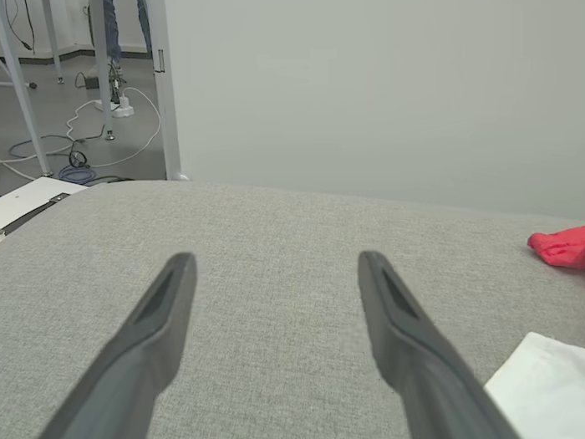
Report the depth value at the spot at pixel (98,155).
A) 255 centimeters
B) 85 centimeters
C) 443 centimeters
D) 147 centimeters

D

Depth check: is the spot at pixel (566,226) in front of the spot at pixel (129,376) from the camera's point of view?
A) No
B) Yes

A

How far is the spot at pixel (53,351) from the spot at pixel (98,155)?
A) 90 centimeters
B) 217 centimeters
C) 140 centimeters

C

